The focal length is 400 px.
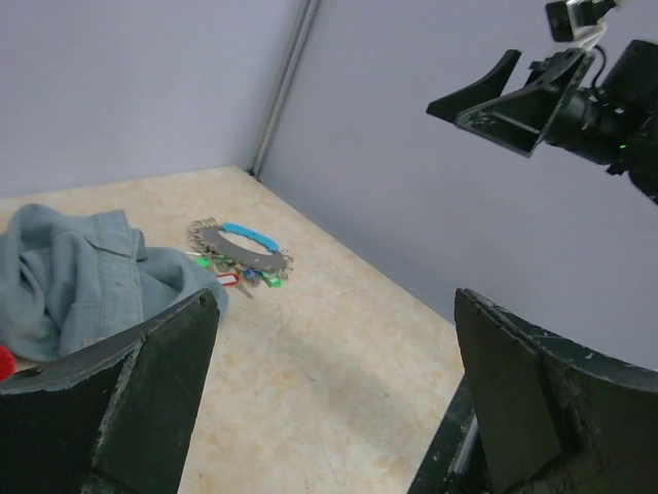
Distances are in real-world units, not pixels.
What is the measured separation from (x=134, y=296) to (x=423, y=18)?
704mm

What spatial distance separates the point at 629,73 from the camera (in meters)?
0.396

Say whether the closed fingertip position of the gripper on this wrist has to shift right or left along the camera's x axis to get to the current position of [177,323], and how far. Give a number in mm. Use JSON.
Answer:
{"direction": "left", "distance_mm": 45}

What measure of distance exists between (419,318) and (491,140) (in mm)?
476

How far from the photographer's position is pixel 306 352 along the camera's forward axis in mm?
603

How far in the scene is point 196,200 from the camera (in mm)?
811

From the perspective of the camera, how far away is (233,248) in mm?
722

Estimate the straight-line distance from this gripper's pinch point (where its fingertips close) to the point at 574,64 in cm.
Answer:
34.5

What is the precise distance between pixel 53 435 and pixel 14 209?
69.4cm

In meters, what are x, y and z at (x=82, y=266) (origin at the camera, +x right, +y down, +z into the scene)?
(-0.283, 0.021, 0.448)

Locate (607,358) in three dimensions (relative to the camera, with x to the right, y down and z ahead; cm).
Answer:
(6.1, 2.5, 8.9)

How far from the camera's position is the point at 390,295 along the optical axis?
816 millimetres

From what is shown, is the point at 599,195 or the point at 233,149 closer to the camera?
the point at 599,195

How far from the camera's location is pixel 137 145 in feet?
2.452

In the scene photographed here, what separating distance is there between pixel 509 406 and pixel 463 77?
30.30 inches

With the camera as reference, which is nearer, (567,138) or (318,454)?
(567,138)

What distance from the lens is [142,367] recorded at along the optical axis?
9.2cm

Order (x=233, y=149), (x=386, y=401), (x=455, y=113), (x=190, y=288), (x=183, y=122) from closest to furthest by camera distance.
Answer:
(x=455, y=113), (x=190, y=288), (x=386, y=401), (x=183, y=122), (x=233, y=149)

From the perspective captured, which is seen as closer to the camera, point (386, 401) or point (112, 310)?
point (112, 310)

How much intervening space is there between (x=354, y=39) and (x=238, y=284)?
567 mm

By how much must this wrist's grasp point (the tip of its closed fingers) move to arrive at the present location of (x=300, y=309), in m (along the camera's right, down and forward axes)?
(-0.057, 0.084, 0.526)

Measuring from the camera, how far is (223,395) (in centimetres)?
48.9

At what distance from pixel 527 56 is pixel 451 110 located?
348mm

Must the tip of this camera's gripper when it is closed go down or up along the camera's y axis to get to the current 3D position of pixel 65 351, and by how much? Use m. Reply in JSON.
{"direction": "down", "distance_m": 0.089}

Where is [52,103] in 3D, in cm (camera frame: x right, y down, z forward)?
(-41.7, -21.3, 58.8)

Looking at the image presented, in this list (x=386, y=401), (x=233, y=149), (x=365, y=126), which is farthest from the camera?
(x=233, y=149)

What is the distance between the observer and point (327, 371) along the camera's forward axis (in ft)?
1.931
